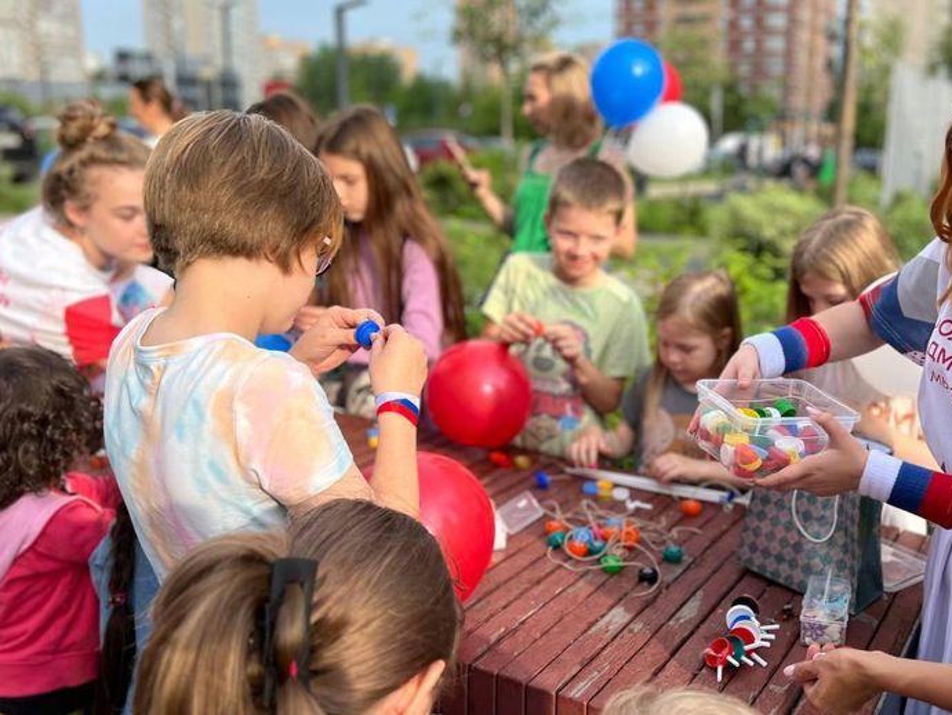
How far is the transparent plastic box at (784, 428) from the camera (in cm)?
203.5
